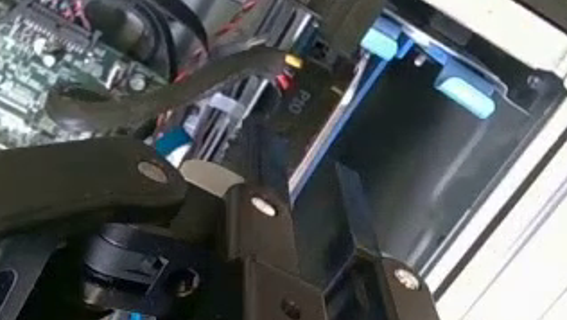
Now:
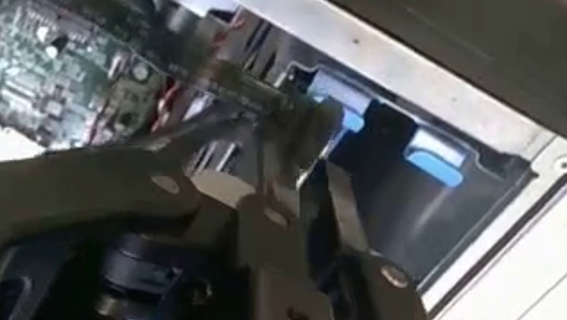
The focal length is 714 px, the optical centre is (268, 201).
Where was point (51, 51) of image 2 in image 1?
[48, 60]
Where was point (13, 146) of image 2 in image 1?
hidden
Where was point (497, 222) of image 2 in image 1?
[532, 150]
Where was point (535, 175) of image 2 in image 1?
out of view
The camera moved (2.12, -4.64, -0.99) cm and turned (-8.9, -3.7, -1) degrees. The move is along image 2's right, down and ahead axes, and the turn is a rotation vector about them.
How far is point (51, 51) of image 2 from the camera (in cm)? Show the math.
In image 1: (48, 60)
Lens distortion: small
Without the rotation = (48, 60) rotated by (8.9, 3.7, 1) degrees = (93, -60)
Shift in y = -60 - 51 = -111 px
Pixels from centre = -60 - 201 = -261 px
Depth = (focal length * move down - pixels from centre * move ahead) / shift = (714 * (-4.64) - (-261) * (-0.99)) / (-111) = (-3312.96 - 258.39) / (-111) = -3571.35 / (-111) = 32.2 cm
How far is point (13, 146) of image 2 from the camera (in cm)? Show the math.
In image 1: hidden, so can't triangulate
Estimated depth ~ 35.8 cm
